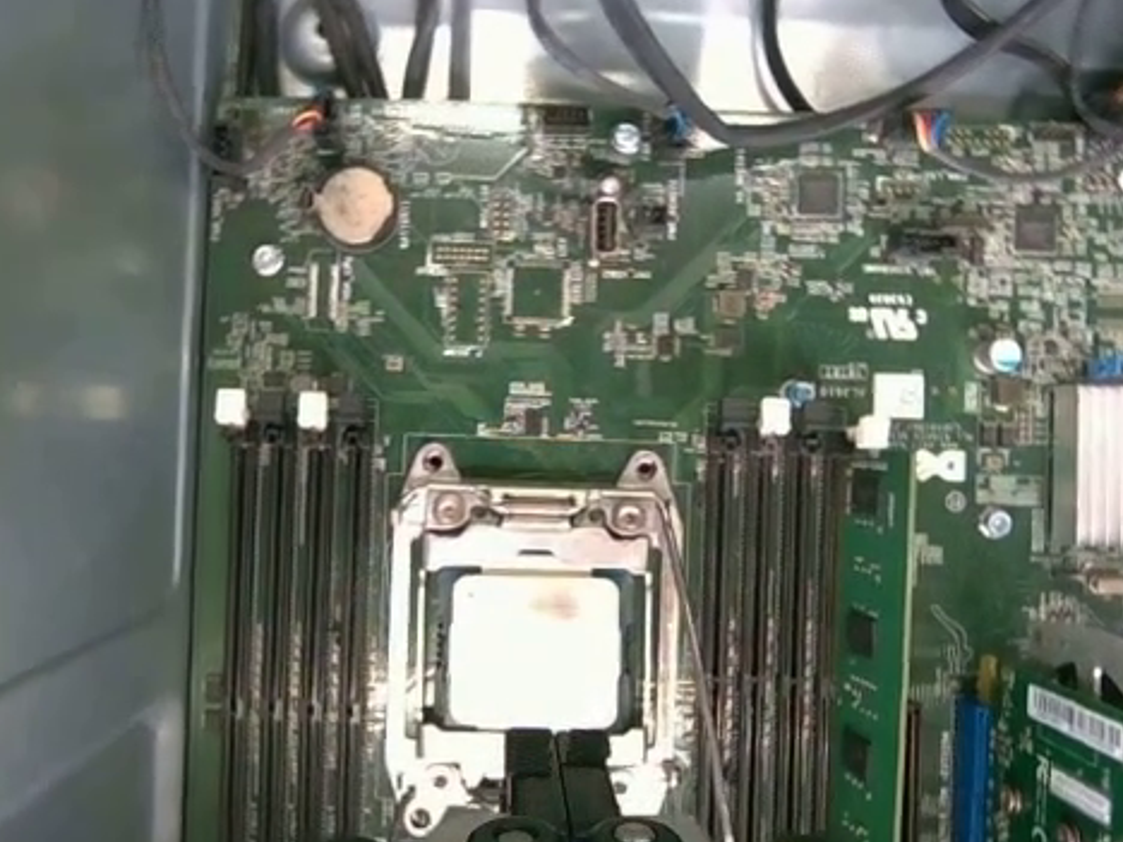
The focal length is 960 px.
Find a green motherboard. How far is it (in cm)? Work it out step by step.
Pixel: (857, 344)
Opposite edges: (722, 827), (759, 154)
Apparent size = √((759 − 722)² + (827 − 154)²) = 674 px
Actual size ≈ 17.7 cm
Distance = focal length × actual size ÷ apparent size = 960 × 17.7 ÷ 674 = 25.2 cm
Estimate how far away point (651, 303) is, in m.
0.252
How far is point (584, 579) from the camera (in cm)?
24.2
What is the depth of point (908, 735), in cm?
24.1
